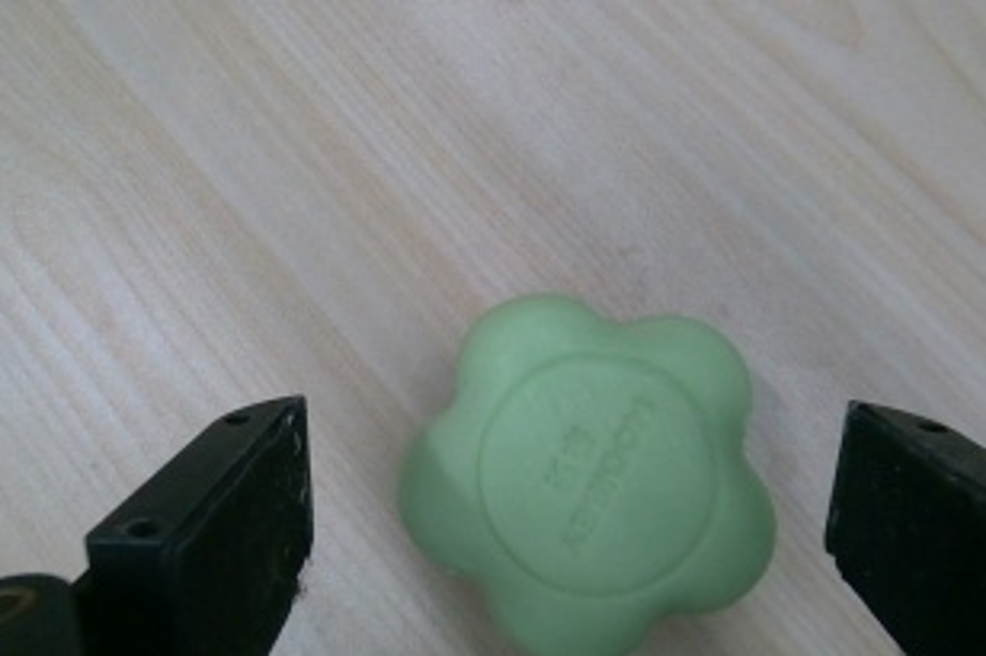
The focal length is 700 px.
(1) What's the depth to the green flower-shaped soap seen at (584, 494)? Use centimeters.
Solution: Roughly 11.2 centimeters.
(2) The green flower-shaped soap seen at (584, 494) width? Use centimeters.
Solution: 6.1 centimeters
